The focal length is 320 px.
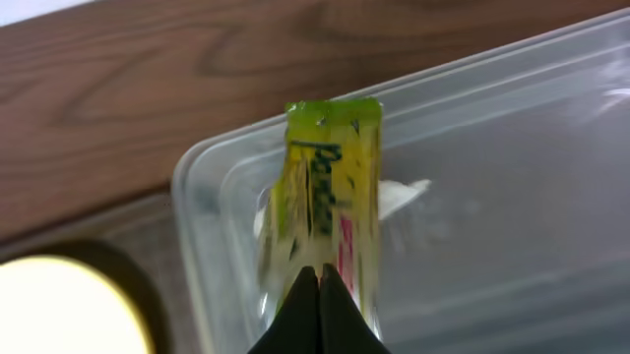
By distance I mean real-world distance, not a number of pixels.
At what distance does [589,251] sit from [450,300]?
0.10 m

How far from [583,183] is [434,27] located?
0.521 ft

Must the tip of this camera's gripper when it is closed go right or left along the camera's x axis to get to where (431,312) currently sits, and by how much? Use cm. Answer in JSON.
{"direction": "right", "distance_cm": 8.2}

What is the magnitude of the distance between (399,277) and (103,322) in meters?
0.22

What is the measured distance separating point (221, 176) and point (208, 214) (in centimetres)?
3.1

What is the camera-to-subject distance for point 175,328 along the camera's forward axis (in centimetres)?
23.9

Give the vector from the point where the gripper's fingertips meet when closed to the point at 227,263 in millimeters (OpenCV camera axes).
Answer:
(-63, 31, 145)

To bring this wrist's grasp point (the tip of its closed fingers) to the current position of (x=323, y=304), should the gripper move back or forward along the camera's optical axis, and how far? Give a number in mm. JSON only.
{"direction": "back", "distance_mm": 24}

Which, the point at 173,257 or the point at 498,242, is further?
the point at 173,257

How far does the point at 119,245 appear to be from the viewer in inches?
9.97

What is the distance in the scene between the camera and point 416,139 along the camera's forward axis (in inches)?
9.38

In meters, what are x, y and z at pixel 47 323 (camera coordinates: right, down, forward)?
(-0.205, 0.115, 0.246)

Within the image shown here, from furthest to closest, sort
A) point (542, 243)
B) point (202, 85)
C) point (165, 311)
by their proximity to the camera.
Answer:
point (202, 85) → point (165, 311) → point (542, 243)

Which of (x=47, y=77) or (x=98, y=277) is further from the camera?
(x=47, y=77)

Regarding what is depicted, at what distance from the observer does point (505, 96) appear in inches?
9.22

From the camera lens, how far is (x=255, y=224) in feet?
0.78

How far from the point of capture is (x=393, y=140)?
0.24 m

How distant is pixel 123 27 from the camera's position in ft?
0.94

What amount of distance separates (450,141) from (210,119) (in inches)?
7.48

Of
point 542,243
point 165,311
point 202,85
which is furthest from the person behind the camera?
point 202,85

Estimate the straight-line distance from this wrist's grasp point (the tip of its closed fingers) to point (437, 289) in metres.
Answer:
0.16

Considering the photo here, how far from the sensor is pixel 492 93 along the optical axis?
0.24 m

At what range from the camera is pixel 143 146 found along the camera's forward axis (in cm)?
26.8

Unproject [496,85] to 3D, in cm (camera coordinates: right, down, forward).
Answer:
(13.8, -6.8, 23.7)

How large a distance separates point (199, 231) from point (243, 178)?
5.3 centimetres

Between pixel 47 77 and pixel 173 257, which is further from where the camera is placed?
pixel 47 77

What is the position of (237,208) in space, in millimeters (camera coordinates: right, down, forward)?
(-56, 25, 243)
